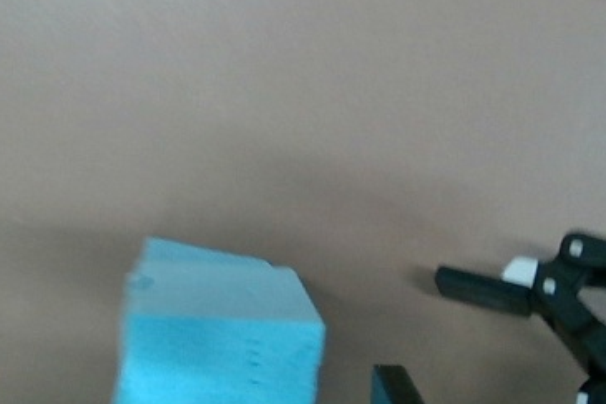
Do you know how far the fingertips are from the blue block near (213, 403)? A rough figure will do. approx. 17 mm
